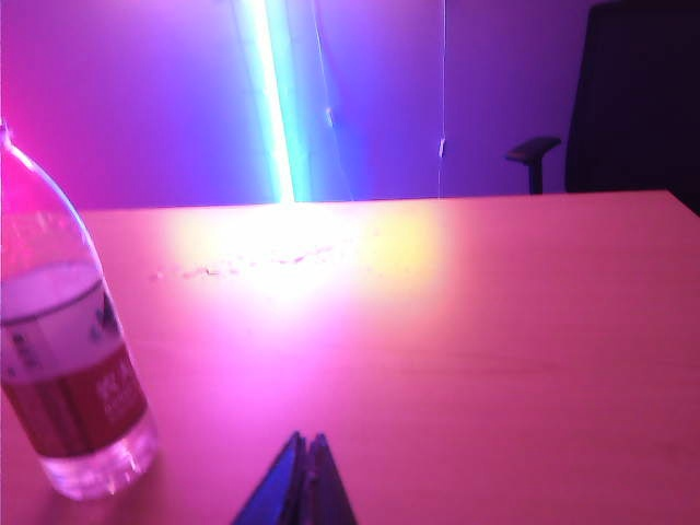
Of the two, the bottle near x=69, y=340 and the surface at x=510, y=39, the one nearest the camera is the bottle near x=69, y=340.
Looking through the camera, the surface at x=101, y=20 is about 169 cm away.
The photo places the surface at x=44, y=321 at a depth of 24 cm.
